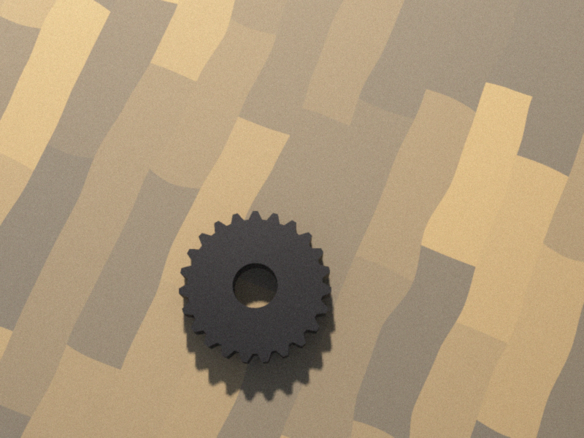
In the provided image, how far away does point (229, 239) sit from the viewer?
25.0 cm

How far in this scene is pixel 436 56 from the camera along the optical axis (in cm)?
27.3

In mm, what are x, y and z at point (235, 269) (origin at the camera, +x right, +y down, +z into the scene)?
(-17, 15, 248)

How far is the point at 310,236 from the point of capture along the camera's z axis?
9.85 inches

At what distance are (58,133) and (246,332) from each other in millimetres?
88

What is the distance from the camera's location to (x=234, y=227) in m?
0.25

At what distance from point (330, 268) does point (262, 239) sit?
2.4cm

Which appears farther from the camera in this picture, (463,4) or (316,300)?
(463,4)

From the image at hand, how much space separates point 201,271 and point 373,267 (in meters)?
0.05

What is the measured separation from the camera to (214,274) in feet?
0.81

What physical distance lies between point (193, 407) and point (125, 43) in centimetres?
11.8

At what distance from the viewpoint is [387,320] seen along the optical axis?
0.25m

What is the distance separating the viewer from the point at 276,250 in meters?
0.25

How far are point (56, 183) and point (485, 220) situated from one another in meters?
0.13

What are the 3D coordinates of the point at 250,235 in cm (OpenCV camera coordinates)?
(-1.2, 0.5, 25.0)

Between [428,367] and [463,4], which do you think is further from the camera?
[463,4]

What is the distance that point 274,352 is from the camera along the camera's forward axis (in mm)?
251

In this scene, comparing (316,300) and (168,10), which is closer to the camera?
(316,300)

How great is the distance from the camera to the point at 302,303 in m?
0.25

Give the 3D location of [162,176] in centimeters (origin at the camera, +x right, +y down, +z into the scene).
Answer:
(-4.0, -1.3, 26.4)
